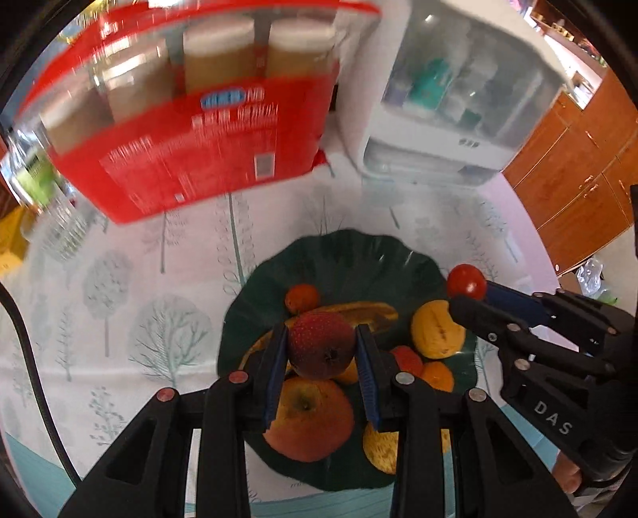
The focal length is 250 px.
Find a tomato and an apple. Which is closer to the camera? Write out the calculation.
Tomato: pixel (466, 279), depth: about 12.8 cm
Apple: pixel (319, 338), depth: about 10.3 cm
Comparison: 10.3 < 12.8
Closer: apple
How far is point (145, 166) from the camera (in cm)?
16.4
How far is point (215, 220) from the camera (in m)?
0.25
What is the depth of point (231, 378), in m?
0.08
